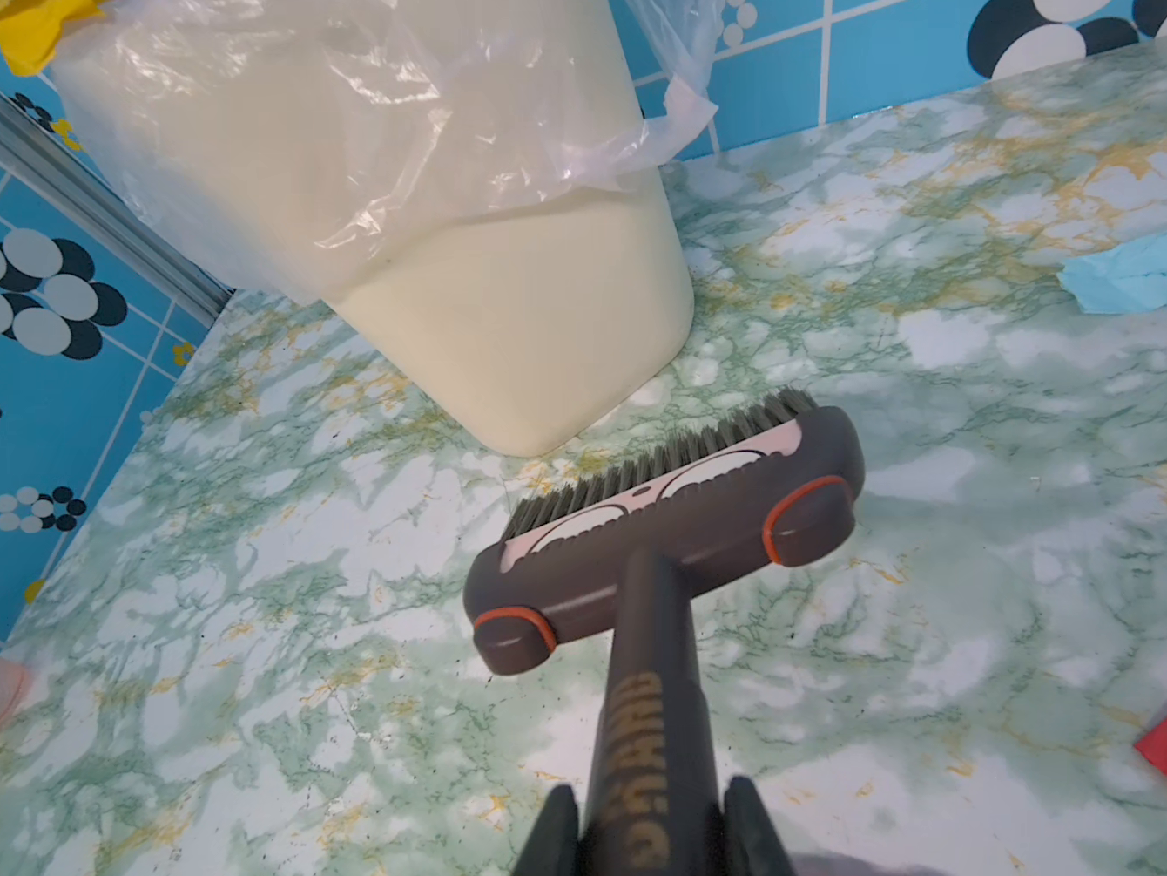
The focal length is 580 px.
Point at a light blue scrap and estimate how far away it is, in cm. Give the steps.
Pixel: (1164, 268)
Opposite edges: (1141, 238), (1155, 308)
Size in the image = √((1155 - 1141)² + (308 - 238)²) = 71 px
Real size ≈ 3.7 cm
Depth = focal length · real size / size in the image = 580 · 3.7 / 71 = 30.2 cm
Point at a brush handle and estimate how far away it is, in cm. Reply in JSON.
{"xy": [654, 874], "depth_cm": 7.0}
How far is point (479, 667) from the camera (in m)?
0.34
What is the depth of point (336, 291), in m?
0.26
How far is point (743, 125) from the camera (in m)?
0.48
